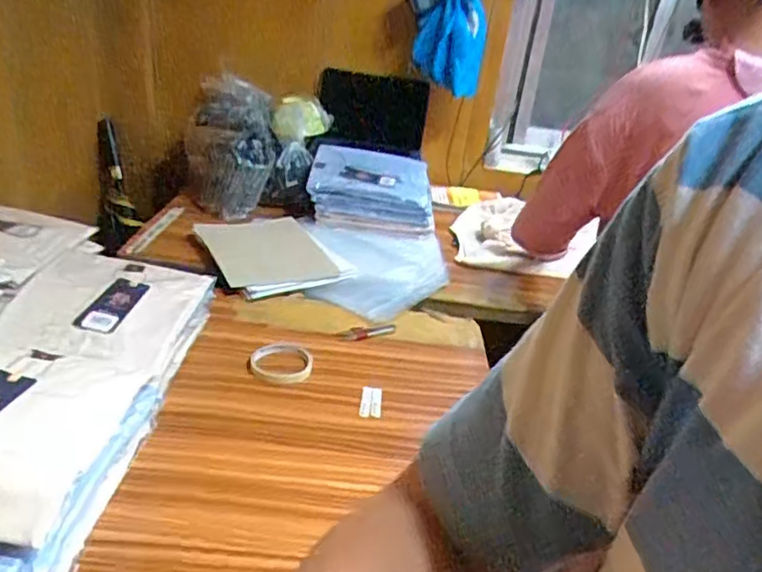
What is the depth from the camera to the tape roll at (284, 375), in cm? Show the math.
Edges: (248, 363), (313, 363)
True size across the line of sight: about 9.4 cm
Size in the image = 313 - 248 = 65 px
Focal length: about 630 px
Distance = focal length * true size / size in the image = 630 * 9.4 / 65 = 91.1 cm
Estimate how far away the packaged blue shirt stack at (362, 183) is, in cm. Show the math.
Edges: (306, 182), (432, 199)
True size across the line of sight: about 28.3 cm
Size in the image = sqrt((432 - 306)^2 + (199 - 182)^2) = 127 px
Distance = focal length * true size / size in the image = 630 * 28.3 / 127 = 140.4 cm
